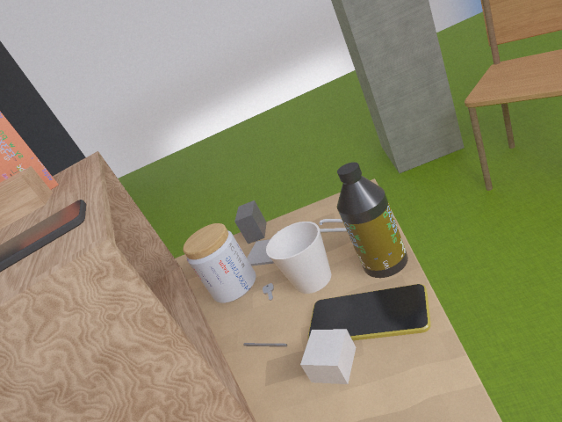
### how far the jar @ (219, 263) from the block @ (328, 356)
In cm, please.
roughly 25.4 centimetres

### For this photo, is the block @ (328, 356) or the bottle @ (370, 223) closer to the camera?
I'd say the block.

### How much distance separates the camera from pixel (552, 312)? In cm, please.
Roughly 128.4 centimetres from the viewpoint.

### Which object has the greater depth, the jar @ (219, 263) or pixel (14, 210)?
My answer is the jar @ (219, 263).

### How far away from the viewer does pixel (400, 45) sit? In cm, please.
Around 204.6 centimetres.

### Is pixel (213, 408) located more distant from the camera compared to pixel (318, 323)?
No

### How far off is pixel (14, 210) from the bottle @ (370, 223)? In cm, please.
I get 47.3 centimetres.

